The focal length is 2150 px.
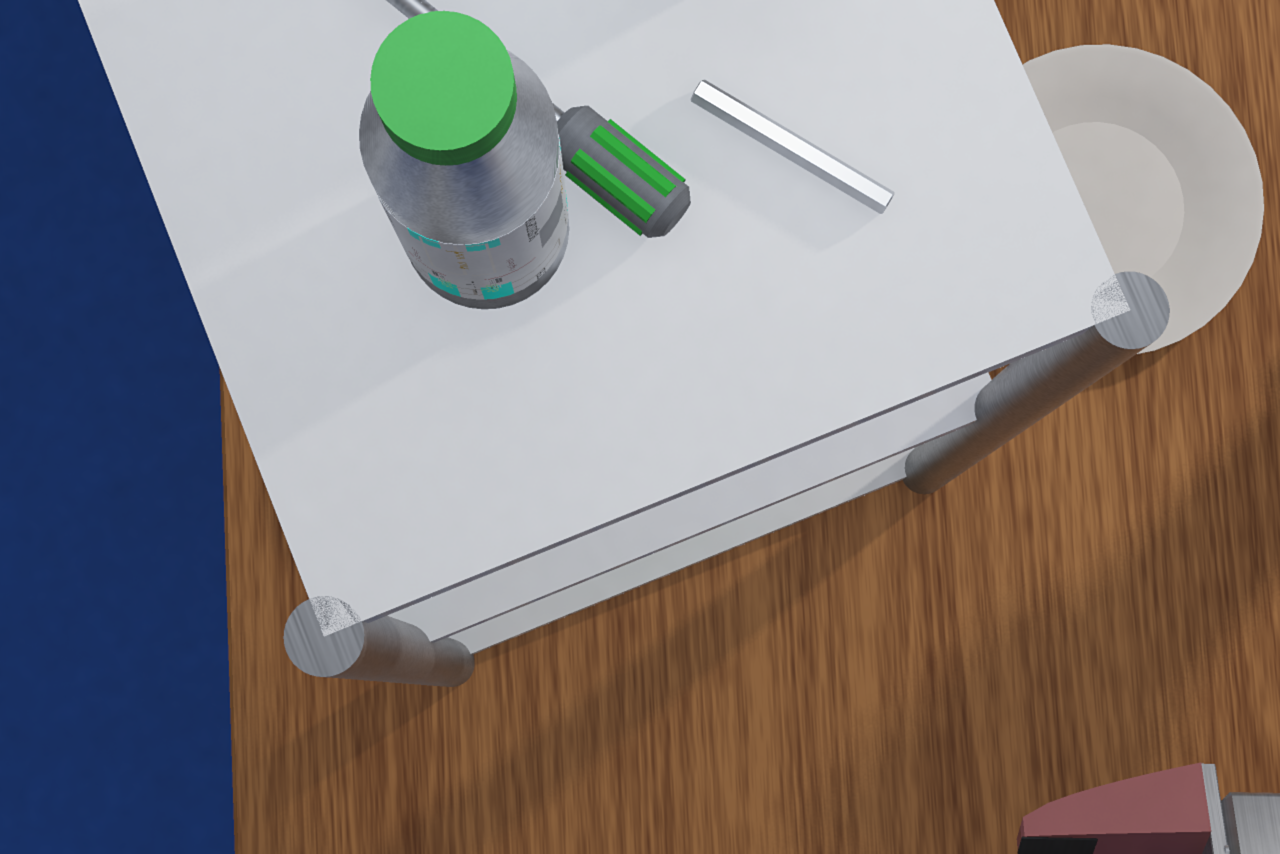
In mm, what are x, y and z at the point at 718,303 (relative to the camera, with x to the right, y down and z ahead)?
(21, -34, 585)

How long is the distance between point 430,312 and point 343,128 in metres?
0.06

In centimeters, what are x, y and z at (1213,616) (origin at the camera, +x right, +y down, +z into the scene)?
(26.4, 8.7, 98.8)

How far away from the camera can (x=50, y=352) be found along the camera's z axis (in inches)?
67.19

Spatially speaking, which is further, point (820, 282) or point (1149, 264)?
point (1149, 264)

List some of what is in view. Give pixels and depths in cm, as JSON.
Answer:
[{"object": "screwdriver", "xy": [610, 164], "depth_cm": 57.1}]

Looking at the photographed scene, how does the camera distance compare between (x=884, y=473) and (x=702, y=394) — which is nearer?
(x=702, y=394)

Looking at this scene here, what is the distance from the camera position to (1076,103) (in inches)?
39.76

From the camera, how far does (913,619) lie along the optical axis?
0.99 m

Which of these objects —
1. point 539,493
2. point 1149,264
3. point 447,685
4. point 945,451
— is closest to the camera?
point 539,493

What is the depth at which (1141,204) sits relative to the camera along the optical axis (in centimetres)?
100.9

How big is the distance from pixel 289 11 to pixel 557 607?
0.43 meters

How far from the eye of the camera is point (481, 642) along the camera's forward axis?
97.0 centimetres

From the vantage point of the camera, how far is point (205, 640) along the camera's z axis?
1.68 metres

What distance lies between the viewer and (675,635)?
0.99 metres

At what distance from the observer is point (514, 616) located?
971 mm

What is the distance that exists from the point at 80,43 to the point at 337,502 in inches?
49.75

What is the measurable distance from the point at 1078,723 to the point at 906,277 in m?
0.45
